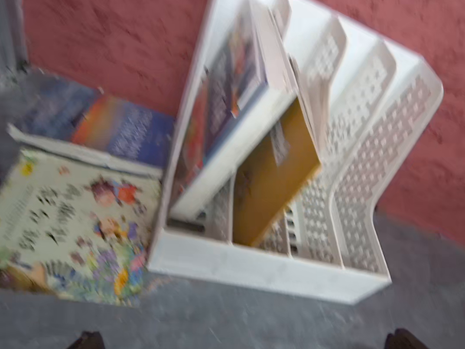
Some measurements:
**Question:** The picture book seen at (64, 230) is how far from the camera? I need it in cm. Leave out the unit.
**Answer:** 36.1

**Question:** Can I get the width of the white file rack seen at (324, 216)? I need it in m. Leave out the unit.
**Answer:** 0.339

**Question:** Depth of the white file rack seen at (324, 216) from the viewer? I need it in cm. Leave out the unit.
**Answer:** 48.0

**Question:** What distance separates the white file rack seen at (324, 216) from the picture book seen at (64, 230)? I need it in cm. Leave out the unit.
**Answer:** 37.4

